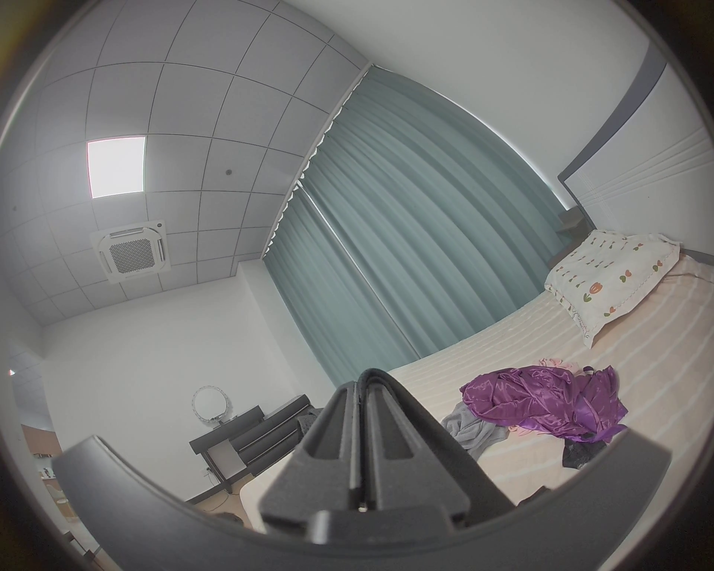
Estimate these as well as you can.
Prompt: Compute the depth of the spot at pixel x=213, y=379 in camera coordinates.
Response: about 2131 mm

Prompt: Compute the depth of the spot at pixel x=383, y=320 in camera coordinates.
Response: about 1964 mm

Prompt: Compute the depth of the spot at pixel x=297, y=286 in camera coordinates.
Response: about 2778 mm

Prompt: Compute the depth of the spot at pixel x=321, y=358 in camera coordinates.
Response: about 2808 mm

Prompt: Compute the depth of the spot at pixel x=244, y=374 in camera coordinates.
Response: about 2429 mm

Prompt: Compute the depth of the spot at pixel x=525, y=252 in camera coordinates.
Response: about 1085 mm

